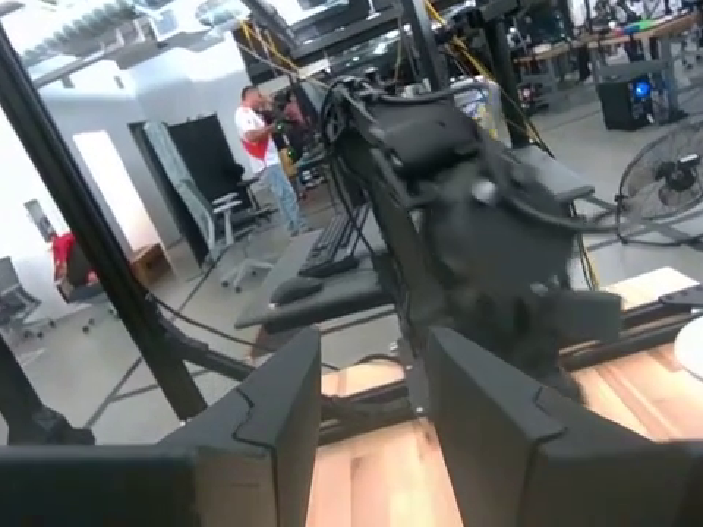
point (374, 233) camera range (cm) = 102
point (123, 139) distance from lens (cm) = 492
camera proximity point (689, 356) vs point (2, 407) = point (689, 356)
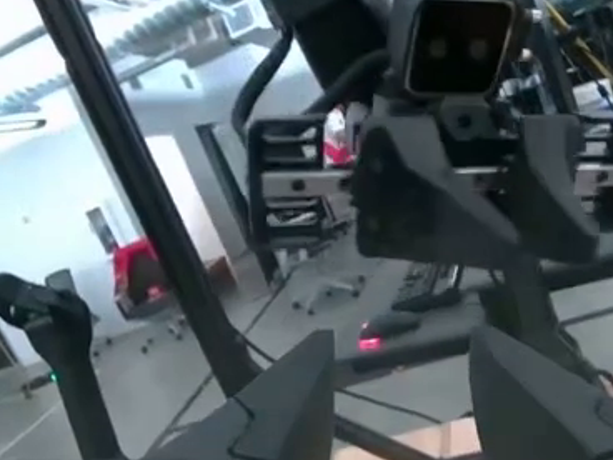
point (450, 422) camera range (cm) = 80
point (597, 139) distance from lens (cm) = 24
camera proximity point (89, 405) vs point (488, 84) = point (488, 84)
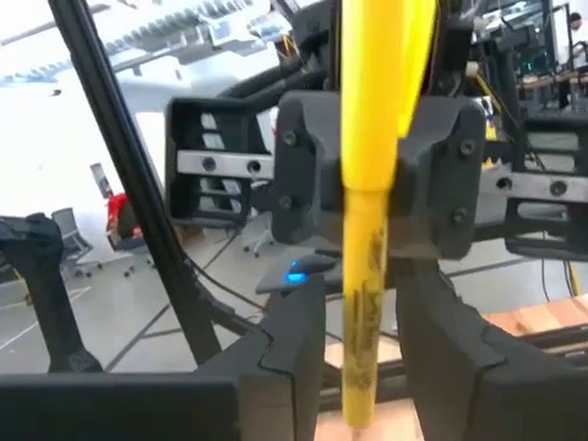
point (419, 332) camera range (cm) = 9
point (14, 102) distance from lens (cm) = 487
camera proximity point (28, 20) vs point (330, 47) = point (330, 47)
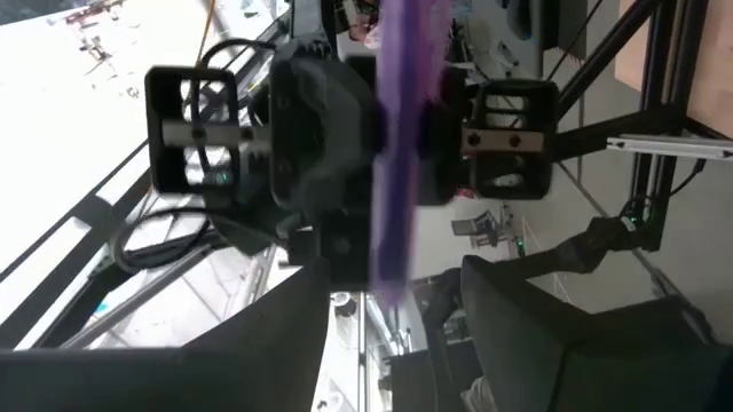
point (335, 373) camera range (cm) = 406
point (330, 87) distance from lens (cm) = 11
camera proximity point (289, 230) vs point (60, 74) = point (289, 230)
